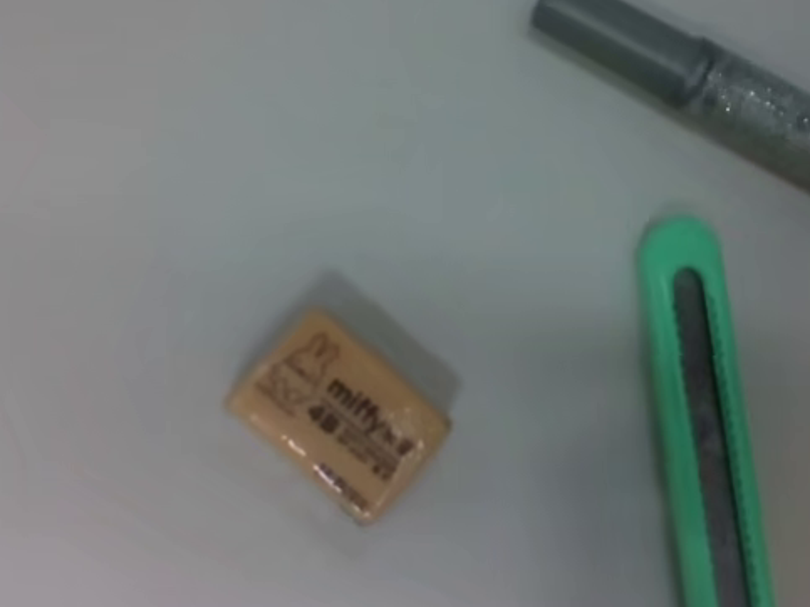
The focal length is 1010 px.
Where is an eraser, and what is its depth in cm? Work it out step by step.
Pixel: (324, 396)
Opposite edges: (272, 353), (415, 477)
Size in pixels = sqrt((415 - 272)^2 + (477 - 353)^2) = 189 px
True size ≈ 3.1 cm
Distance from the camera = focal length * true size / size in pixels = 1010 * 3.1 / 189 = 16.6 cm
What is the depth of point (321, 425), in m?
0.165
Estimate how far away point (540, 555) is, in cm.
18.1
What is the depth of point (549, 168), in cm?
18.9
